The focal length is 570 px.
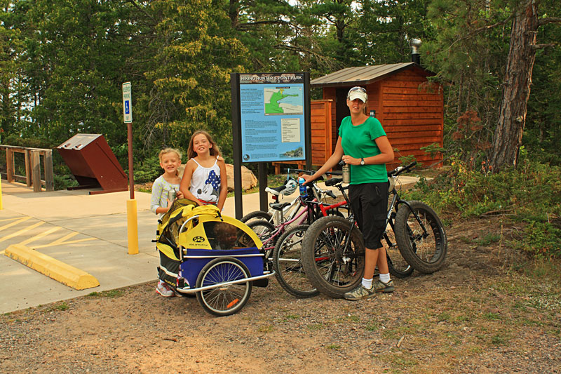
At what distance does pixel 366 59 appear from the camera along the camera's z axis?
2816 cm

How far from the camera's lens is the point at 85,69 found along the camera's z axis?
1883 centimetres

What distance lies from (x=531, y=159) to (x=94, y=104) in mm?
13510

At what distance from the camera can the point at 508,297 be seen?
16.3 ft

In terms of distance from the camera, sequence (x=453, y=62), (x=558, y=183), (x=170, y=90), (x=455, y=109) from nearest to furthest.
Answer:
1. (x=558, y=183)
2. (x=453, y=62)
3. (x=455, y=109)
4. (x=170, y=90)

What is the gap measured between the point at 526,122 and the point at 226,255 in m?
11.1

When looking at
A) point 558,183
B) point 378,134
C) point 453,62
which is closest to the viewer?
point 378,134

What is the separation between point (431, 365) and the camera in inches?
145

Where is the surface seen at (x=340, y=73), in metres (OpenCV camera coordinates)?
(1.77, -3.34, 16.84)

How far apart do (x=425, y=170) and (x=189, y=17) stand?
8.31 meters

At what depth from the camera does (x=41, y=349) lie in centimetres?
412

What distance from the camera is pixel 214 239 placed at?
15.9ft

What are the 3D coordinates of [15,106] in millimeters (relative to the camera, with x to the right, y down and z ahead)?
(-10374, -3152, 22359)

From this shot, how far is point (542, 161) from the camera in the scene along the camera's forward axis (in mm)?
11328

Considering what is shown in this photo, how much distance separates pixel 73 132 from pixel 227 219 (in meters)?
15.3

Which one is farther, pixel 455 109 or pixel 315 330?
pixel 455 109

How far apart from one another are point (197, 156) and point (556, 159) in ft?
27.5

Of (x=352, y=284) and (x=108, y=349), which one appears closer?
(x=108, y=349)

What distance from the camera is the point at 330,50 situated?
2580cm

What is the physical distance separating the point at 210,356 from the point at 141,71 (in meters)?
17.9

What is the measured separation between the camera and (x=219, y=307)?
499 cm

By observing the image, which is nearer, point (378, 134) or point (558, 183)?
point (378, 134)

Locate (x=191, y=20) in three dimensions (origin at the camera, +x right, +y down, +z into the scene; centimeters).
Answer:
(-272, -506, 1741)
